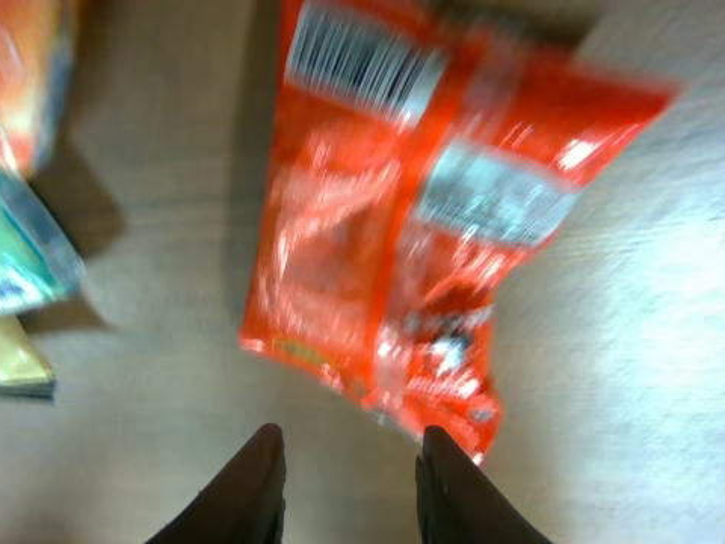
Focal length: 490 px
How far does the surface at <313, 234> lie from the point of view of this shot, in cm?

~16.3 cm

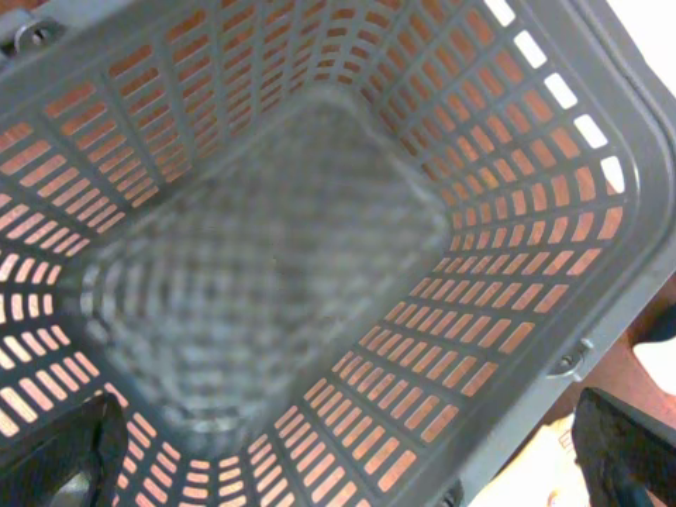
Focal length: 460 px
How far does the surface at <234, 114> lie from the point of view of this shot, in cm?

~40.0 cm

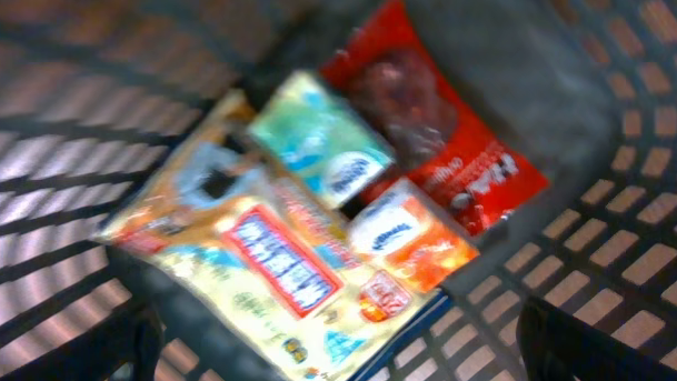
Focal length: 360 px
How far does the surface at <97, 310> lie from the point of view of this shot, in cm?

~24.0 cm

